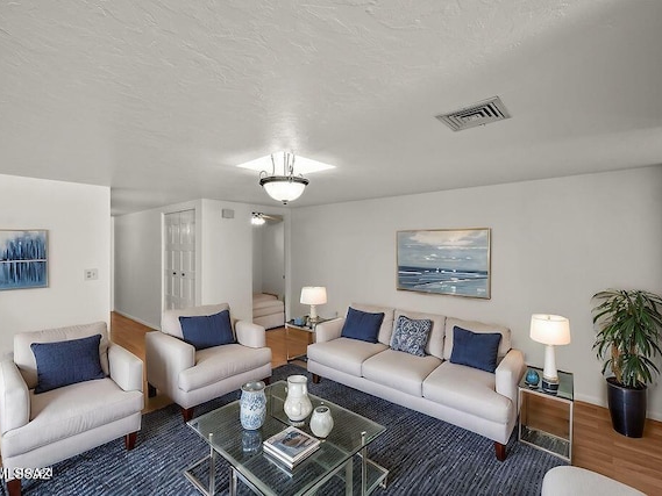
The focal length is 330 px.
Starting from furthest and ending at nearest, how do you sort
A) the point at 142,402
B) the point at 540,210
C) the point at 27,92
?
the point at 540,210, the point at 142,402, the point at 27,92

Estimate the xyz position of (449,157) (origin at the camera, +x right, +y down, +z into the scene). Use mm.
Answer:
(973, -747, 2722)

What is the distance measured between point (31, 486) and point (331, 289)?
13.3ft

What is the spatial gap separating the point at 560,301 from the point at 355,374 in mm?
2256

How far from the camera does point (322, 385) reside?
3606mm

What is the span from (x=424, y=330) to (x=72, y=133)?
11.1 feet

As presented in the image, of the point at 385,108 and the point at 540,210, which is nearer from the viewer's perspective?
the point at 385,108

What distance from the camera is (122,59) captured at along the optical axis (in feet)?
4.07

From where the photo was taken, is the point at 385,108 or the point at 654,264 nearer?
the point at 385,108

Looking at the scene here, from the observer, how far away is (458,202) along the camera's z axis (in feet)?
13.5

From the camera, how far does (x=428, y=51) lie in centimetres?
124

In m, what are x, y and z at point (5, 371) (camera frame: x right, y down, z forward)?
(-2.17, 0.82, 2.08)

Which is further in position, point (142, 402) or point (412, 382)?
point (412, 382)

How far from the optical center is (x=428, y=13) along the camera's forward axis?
3.44 feet

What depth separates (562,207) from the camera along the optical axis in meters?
3.46

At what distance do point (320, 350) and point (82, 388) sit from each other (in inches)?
83.8

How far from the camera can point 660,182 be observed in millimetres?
3010

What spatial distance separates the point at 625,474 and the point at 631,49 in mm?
2675

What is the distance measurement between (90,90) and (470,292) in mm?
3982

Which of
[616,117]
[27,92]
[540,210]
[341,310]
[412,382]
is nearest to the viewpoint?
[27,92]

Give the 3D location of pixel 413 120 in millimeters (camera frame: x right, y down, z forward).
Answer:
(478, -745, 1916)

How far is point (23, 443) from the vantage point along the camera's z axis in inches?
73.8

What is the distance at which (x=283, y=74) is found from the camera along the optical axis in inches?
54.3
